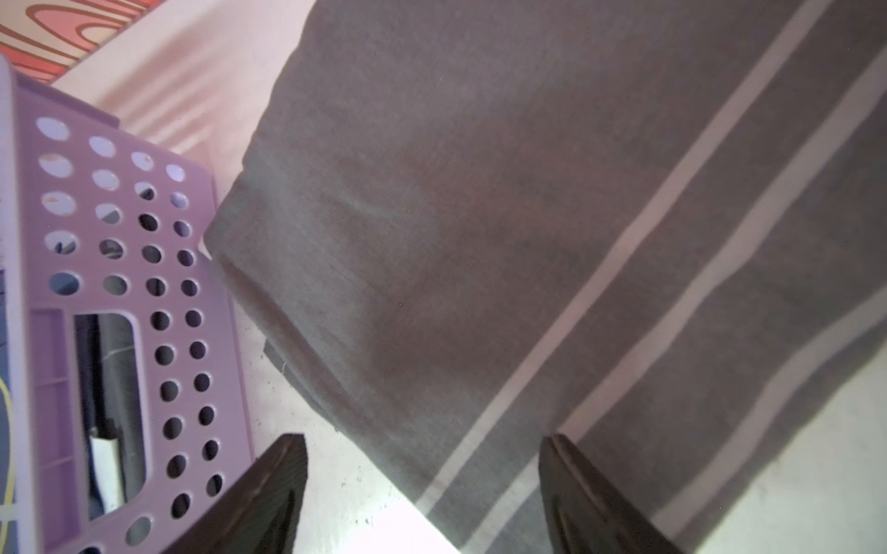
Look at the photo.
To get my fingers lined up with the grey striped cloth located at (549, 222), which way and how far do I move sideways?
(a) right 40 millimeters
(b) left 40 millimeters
(a) right 40 millimeters
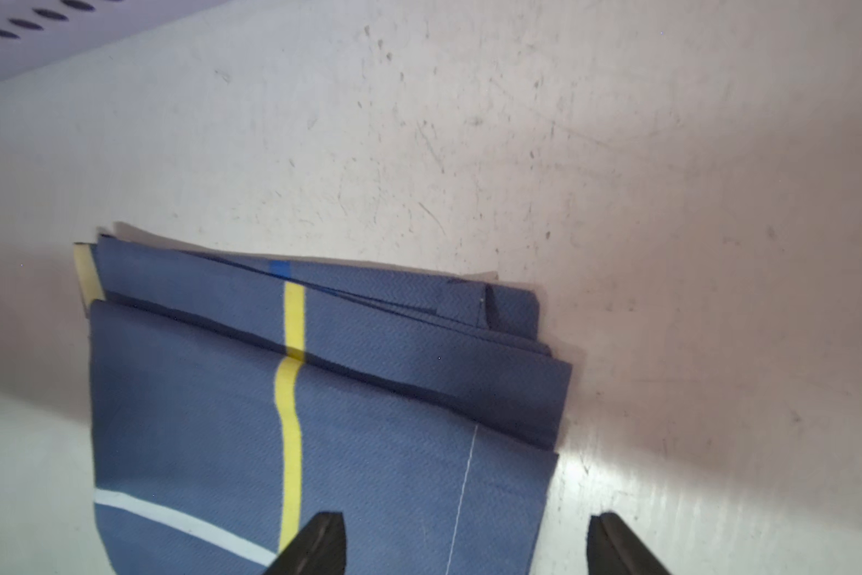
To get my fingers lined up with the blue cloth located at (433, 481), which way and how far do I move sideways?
Left 17 millimeters
